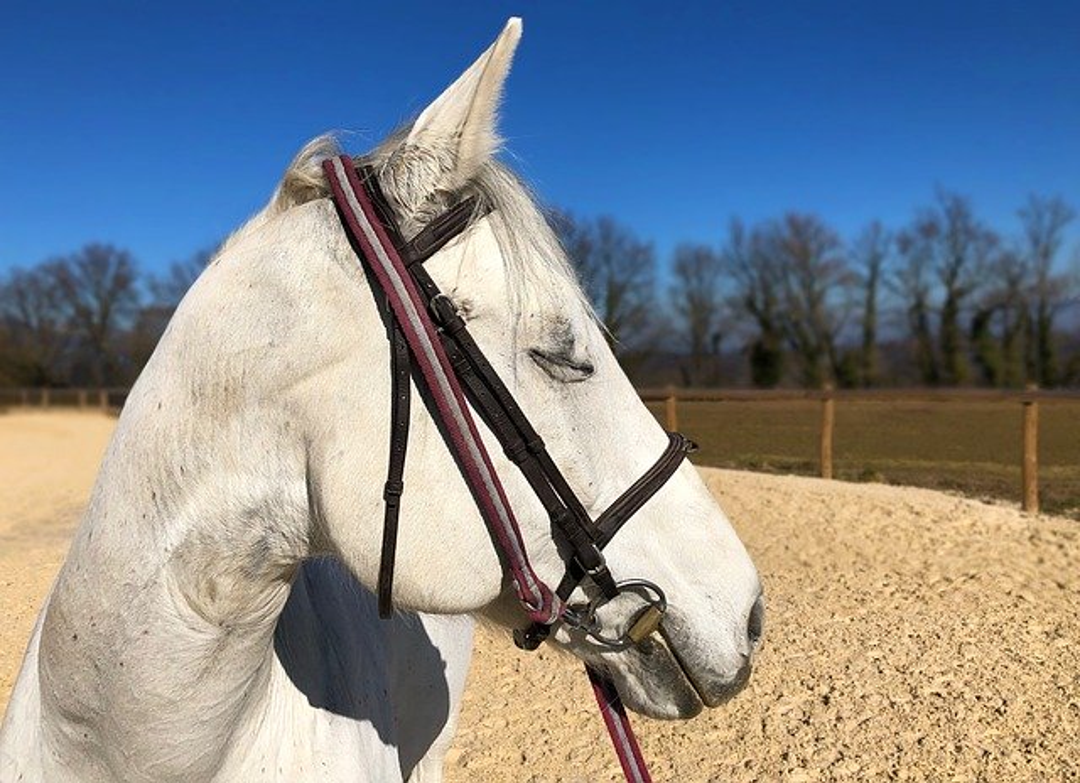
Question: Jaw opening for the brown leather strap seen at [395, 468]?
Answer: 1.2 cm.

Question: Straight-line distance, the burgundy strap seen at [437, 382] to the brown leather strap seen at [395, 468]?
Answer: 8.8 cm.

